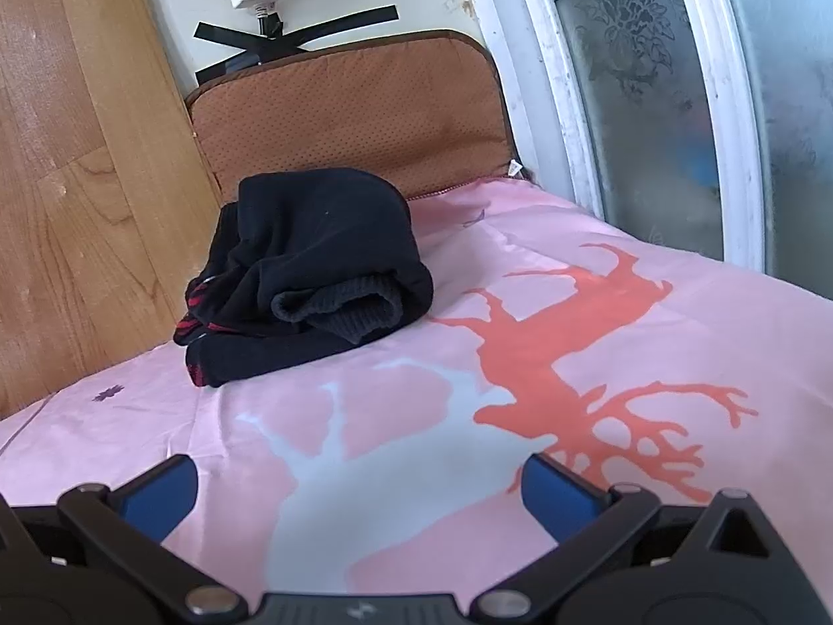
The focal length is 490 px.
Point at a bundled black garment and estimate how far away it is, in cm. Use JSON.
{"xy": [309, 273], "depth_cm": 30.2}
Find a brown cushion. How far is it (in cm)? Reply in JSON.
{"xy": [349, 107], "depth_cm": 45.6}
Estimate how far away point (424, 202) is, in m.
0.495
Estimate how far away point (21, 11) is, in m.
0.334
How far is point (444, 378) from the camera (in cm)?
23.4
